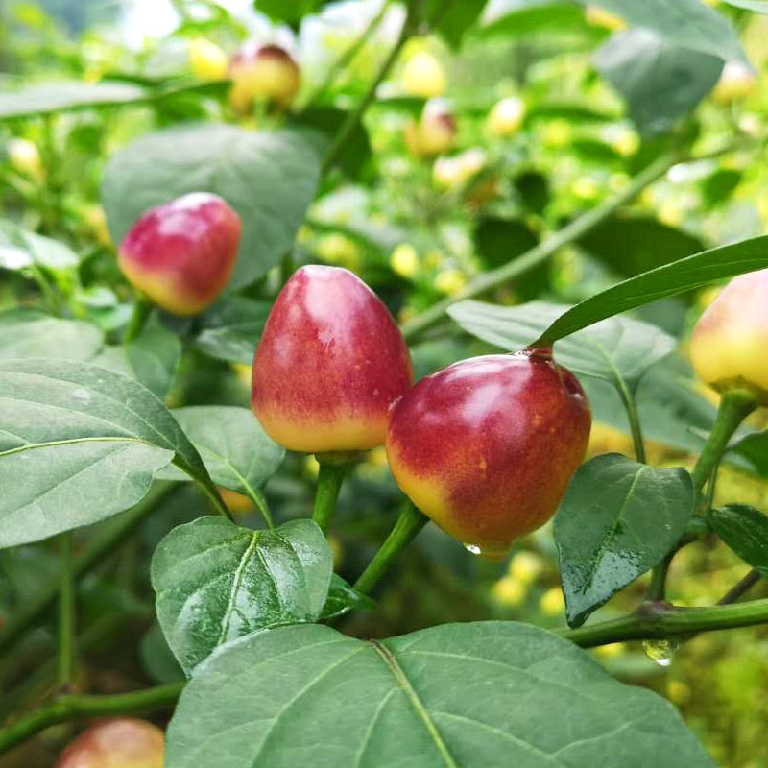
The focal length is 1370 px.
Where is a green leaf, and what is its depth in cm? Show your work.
Position in the image: (575, 350)
Opposite edges: (448, 312), (663, 356)
Size in the image = √((663 - 448)² + (356 - 312)²) = 219 px
True size ≈ 3.0 cm
Depth = focal length × true size / size in the image = 1370 × 3.0 / 219 = 18.8 cm
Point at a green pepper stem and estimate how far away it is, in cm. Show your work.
Position in the image: (392, 546)
Opposite edges: (359, 591), (418, 510)
Size in the image = √((418 - 359)² + (591 - 510)²) = 100 px
True size ≈ 1.2 cm
Depth = focal length × true size / size in the image = 1370 × 1.2 / 100 = 16.4 cm
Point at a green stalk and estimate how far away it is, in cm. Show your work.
Position in the image: (66, 613)
Opposite edges: (66, 531), (66, 688)
Size in the image = 688 - 531 = 157 px
True size ≈ 2.5 cm
Depth = focal length × true size / size in the image = 1370 × 2.5 / 157 = 21.8 cm
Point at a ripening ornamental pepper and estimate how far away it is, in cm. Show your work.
Position in the image: (491, 445)
Opposite edges: (420, 509), (571, 374)
Size in the image = √((571 - 420)² + (509 - 374)²) = 203 px
True size ≈ 2.3 cm
Depth = focal length × true size / size in the image = 1370 × 2.3 / 203 = 15.5 cm
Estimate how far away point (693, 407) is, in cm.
24.4
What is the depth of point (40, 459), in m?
0.150
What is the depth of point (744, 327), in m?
0.169
